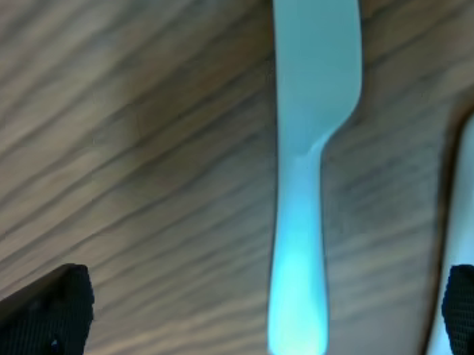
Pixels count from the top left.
What direction, left or right, puts the gripper in line with the white plastic utensil at (316, 18)?
right
Report the depth value at the white plastic utensil at (316, 18). Use meters. Just the number.
0.112
